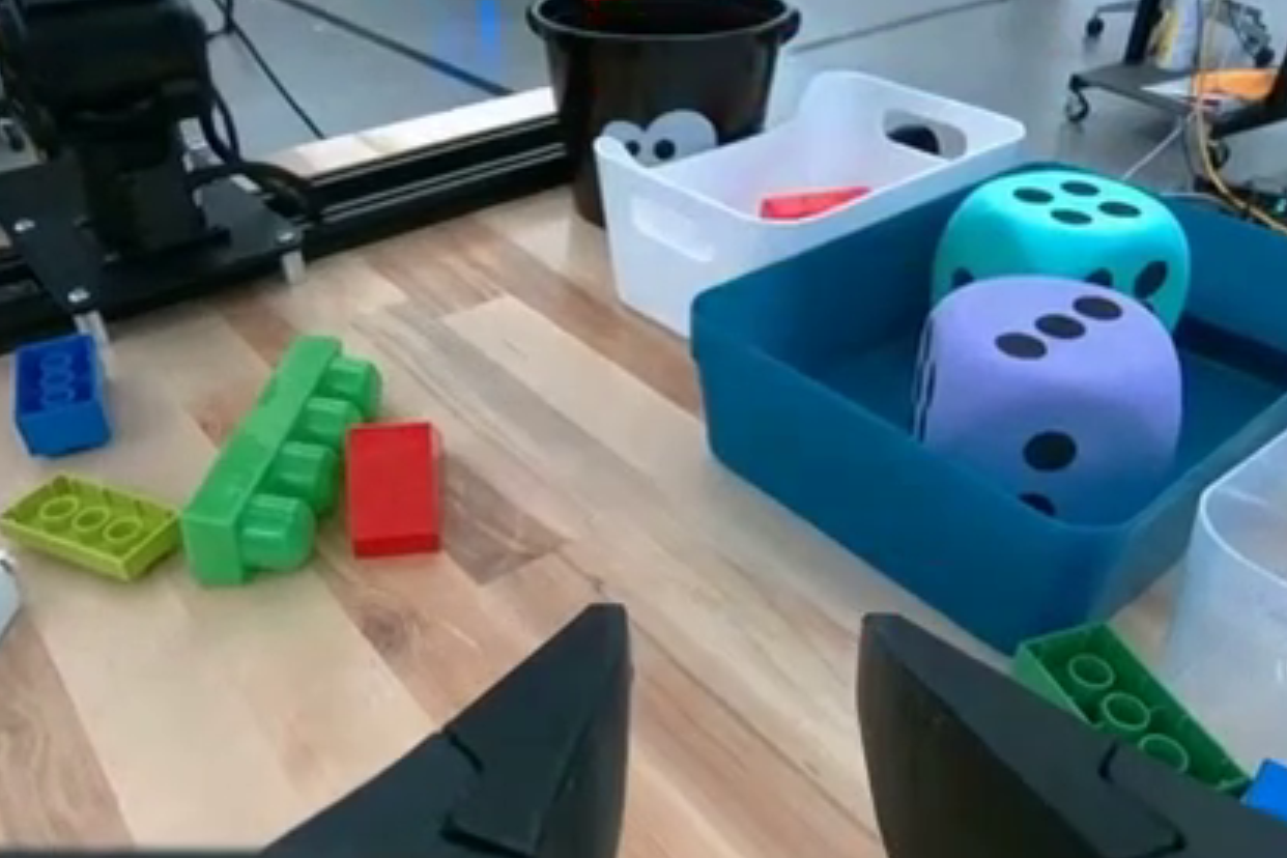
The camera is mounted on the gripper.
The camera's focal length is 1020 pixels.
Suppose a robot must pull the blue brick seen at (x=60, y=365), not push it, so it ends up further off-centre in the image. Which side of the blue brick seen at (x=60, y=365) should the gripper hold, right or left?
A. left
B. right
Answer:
A
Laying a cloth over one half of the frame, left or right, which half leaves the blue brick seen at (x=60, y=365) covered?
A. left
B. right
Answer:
A
